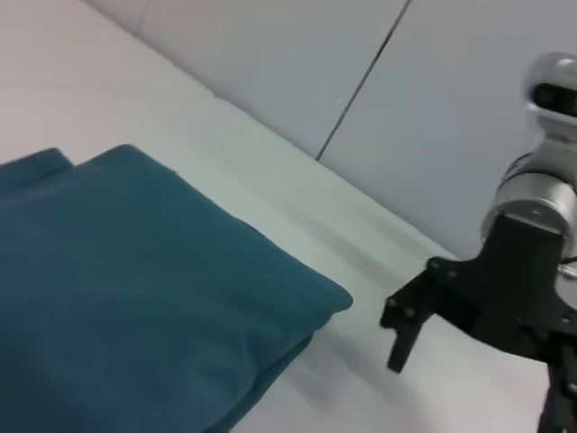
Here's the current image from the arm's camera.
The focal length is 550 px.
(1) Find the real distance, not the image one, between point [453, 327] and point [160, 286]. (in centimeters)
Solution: 34.4 cm.
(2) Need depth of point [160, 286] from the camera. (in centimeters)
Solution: 35.4 cm.
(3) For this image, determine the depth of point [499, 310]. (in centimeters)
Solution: 33.6 cm.
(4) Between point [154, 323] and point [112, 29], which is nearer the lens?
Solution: Point [154, 323].
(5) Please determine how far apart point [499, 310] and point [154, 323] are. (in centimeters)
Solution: 20.6 cm.
